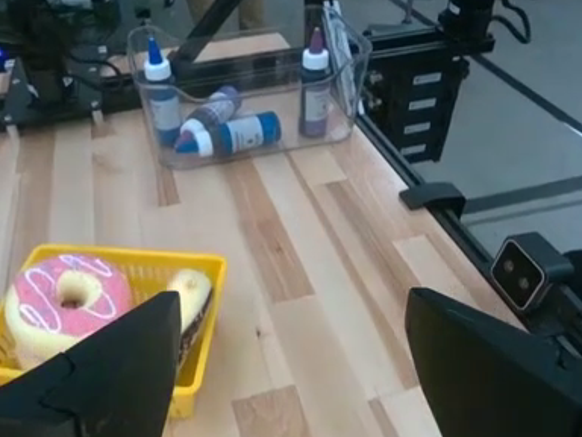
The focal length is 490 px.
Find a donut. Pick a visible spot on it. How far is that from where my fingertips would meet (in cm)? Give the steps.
Where the fingertips would meet: at (300, 310), depth ≈ 11.0 cm
Donut: at (67, 296), depth ≈ 34.2 cm
Forward = object depth - fingertip depth = 34.2 - 11.0 = 23.2 cm
Right of the fingertips ≈ -14.1 cm
Down from the fingertips ≈ 3.1 cm
Distance = √(forward² + right² + down²) = √(23.2² + (-14.1)² + 3.1²) = 27.3 cm
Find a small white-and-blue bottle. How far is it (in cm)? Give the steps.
Pixel: (162, 93)
Edges: (148, 45), (173, 145)
Size in the image = √((173 - 148)² + (145 - 45)²) = 103 px
Actual size ≈ 10.9 cm
Distance from the camera = focal length × actual size / size in the image = 490 × 10.9 / 103 = 51.9 cm
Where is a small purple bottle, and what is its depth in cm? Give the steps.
Pixel: (314, 108)
Edges: (313, 137), (317, 28)
Size in the image = √((317 - 313)² + (137 - 28)²) = 109 px
Actual size ≈ 12.0 cm
Distance from the camera = focal length × actual size / size in the image = 490 × 12.0 / 109 = 53.9 cm
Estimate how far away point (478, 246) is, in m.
0.45
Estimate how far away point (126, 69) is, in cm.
72.9
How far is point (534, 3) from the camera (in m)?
3.40
